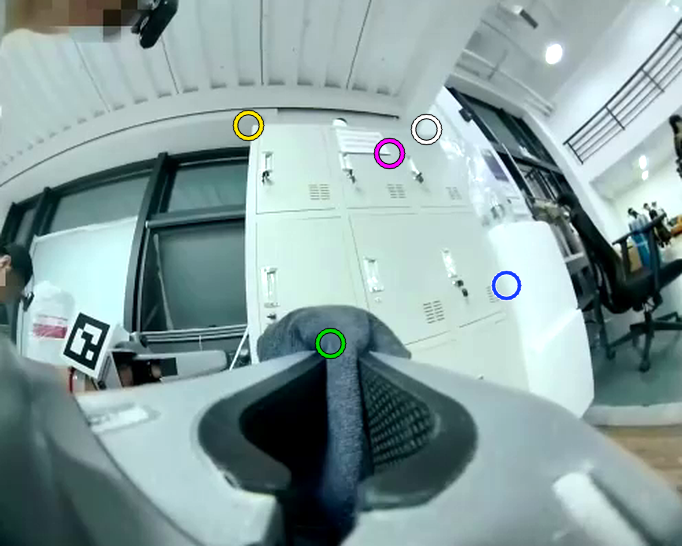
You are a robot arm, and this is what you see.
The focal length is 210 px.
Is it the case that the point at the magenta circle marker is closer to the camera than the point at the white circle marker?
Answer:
Yep.
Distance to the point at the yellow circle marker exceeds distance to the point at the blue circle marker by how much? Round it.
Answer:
How much farther the point at the yellow circle marker is than the point at the blue circle marker from the camera: 0.60 metres.
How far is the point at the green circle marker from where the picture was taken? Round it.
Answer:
The depth of the point at the green circle marker is 0.11 metres.
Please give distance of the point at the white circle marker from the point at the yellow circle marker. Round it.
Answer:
From the point at the white circle marker to the point at the yellow circle marker it is 1.64 metres.
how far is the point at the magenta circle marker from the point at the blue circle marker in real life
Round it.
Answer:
The vector from the point at the blue circle marker to the point at the magenta circle marker has a length of 0.75 metres.
